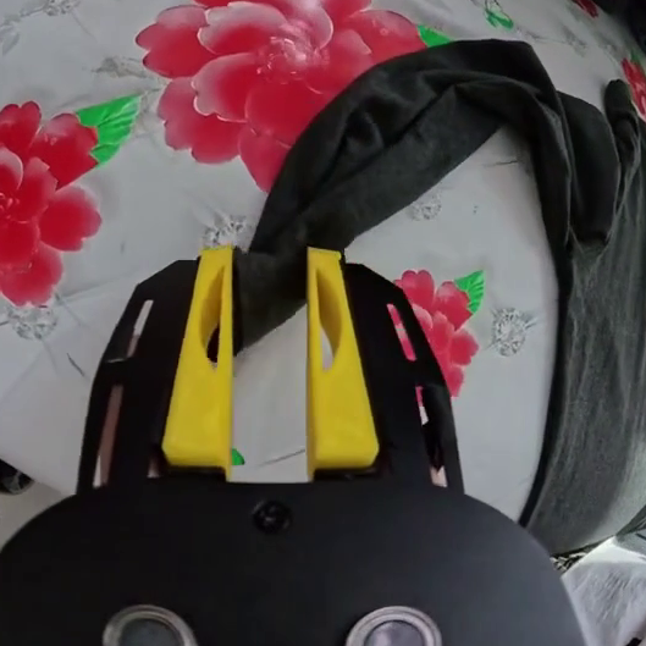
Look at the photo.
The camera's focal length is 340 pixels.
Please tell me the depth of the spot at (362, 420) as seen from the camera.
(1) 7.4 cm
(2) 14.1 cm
1
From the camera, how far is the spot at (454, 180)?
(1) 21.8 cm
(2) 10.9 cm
1
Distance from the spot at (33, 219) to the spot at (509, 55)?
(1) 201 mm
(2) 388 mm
2
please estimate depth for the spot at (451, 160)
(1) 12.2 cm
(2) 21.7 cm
2
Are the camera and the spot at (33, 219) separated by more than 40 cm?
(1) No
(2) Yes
1
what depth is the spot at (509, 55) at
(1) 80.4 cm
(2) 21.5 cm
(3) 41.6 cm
2
